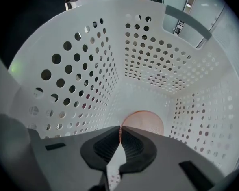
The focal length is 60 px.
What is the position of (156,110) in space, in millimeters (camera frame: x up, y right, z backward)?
(-56, 138, -209)

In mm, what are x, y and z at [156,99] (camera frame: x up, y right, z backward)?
(-15, 144, -215)

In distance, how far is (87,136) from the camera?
7.0 cm

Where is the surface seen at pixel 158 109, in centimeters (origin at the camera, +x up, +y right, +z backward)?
(-5.2, 14.8, -20.8)

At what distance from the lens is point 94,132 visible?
79mm

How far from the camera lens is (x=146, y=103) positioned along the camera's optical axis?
21.8 cm

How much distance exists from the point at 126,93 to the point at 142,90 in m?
0.064

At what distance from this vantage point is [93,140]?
6.6cm

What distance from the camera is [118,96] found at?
235 mm

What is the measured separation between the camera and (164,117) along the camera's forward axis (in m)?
0.198

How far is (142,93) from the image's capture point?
22.7 cm

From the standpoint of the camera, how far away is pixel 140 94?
22.7 cm

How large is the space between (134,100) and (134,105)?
22 mm

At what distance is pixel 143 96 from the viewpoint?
0.737 feet

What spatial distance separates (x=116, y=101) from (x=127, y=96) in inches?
1.82
